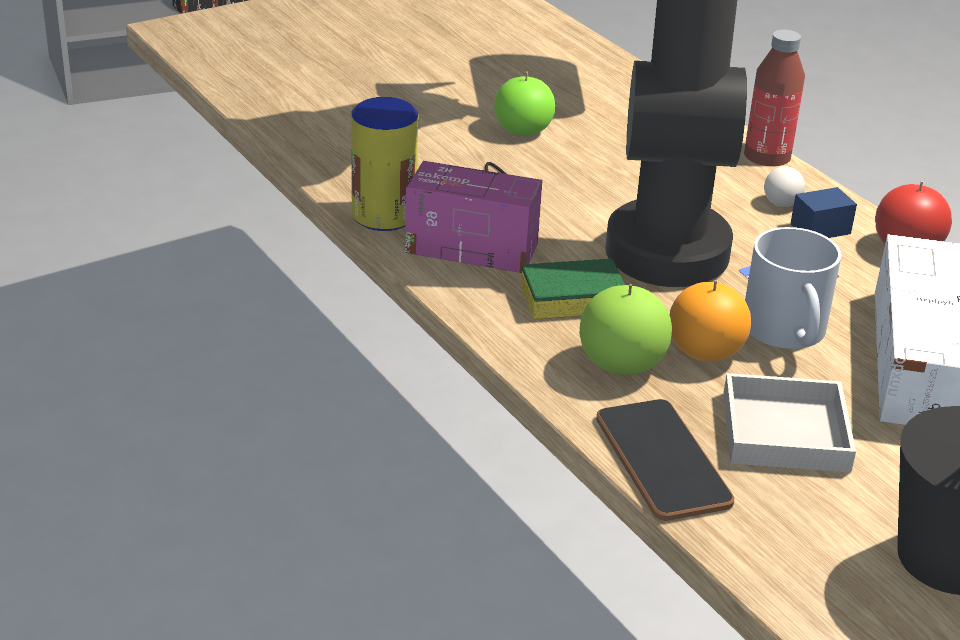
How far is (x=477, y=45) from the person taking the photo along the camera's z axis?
77.73 inches

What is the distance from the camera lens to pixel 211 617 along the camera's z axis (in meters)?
1.98

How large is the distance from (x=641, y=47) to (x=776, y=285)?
6.995ft

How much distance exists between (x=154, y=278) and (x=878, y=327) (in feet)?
4.83

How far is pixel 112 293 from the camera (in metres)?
2.57

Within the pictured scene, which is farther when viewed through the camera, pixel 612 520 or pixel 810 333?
pixel 612 520

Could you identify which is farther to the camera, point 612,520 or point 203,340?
point 203,340

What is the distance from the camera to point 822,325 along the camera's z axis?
1447 mm

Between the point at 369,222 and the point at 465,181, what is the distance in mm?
117

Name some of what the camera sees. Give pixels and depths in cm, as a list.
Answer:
- box (472, 216): 151.4 cm
- block (824, 212): 159.4 cm

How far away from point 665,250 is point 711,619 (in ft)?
2.23

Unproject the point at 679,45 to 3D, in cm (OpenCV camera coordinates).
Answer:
(18.2, -25.0, 142.9)

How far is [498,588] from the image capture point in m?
2.04

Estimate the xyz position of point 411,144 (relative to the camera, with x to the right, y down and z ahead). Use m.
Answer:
(-0.068, -0.173, 1.547)

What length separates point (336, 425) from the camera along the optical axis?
230.9cm

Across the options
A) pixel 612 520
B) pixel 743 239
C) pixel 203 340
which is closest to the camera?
pixel 743 239

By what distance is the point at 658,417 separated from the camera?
1.34m

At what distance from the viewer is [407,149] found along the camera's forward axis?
154.5 cm
